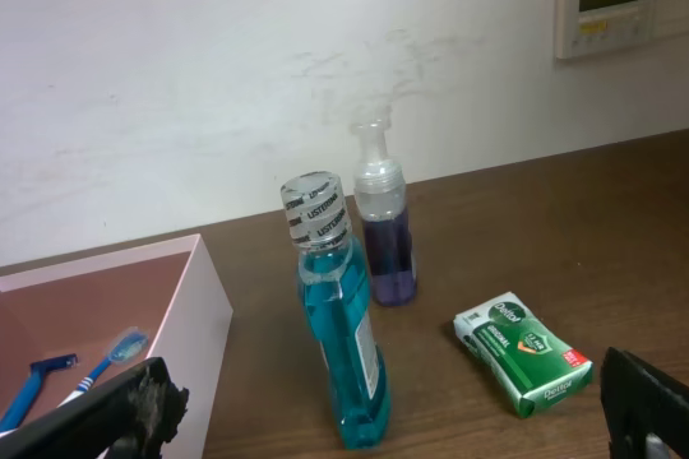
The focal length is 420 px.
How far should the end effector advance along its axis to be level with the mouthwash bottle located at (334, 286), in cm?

10.9cm

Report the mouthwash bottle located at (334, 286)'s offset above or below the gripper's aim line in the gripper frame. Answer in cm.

Down 4.4cm

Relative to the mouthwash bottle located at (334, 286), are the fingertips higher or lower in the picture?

Lower

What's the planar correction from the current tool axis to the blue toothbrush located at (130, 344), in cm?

Left 22.8cm; down 19.2cm

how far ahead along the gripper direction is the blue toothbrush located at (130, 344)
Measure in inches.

9.3in

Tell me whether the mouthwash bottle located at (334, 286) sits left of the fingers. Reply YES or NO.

YES

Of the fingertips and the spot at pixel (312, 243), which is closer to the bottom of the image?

The fingertips

